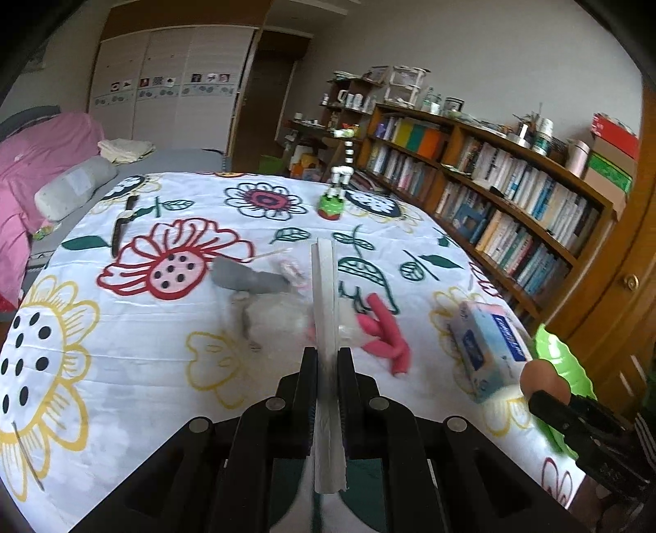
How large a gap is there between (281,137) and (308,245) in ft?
14.469

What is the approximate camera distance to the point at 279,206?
424 millimetres

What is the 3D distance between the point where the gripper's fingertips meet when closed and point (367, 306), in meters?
0.168

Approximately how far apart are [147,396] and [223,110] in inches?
142.04

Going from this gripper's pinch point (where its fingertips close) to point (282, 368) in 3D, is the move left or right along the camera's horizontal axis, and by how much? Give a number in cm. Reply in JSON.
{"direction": "left", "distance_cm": 4.0}

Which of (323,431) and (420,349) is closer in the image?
(323,431)

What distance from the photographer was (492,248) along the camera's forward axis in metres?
0.944

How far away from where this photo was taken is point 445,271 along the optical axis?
16.38 inches

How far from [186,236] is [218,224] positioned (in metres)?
0.053

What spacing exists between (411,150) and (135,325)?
5.345 feet

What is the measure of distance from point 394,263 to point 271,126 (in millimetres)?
5180

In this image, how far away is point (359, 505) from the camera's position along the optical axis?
0.131 metres

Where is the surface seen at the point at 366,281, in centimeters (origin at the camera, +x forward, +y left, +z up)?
(32.6, -4.7, 0.9)

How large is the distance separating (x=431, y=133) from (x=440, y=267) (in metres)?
1.209

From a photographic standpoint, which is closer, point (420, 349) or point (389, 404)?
point (389, 404)

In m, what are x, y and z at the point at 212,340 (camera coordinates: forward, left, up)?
(0.203, 0.104, -0.045)

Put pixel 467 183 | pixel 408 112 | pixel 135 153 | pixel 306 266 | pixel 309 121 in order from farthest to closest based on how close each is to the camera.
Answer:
pixel 309 121 > pixel 135 153 > pixel 408 112 > pixel 467 183 > pixel 306 266

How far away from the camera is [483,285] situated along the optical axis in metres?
0.428

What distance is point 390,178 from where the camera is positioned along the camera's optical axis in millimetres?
1531

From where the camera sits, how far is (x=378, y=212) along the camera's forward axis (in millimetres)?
526

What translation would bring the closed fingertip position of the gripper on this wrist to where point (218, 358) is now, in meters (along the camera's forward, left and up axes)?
(0.062, 0.093, -0.024)

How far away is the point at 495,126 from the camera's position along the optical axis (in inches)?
33.02

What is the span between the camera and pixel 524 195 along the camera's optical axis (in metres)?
0.763

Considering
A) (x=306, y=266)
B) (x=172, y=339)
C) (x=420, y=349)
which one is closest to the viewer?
(x=172, y=339)

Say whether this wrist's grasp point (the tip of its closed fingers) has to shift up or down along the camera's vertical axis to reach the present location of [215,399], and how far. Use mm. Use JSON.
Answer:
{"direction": "down", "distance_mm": 50}

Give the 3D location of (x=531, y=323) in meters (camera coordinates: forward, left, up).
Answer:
(0.732, -0.764, -0.132)

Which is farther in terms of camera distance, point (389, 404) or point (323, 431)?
point (323, 431)
